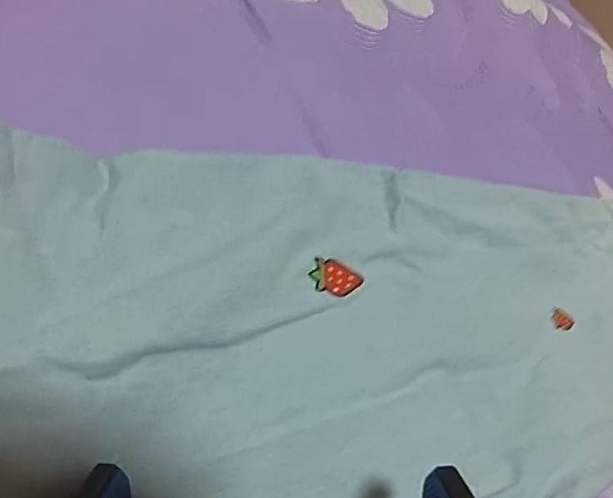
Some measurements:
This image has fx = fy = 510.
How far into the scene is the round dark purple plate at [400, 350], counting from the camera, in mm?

No round dark purple plate in view

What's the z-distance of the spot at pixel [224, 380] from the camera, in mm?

136

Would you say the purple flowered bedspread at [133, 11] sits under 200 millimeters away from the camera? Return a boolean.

False

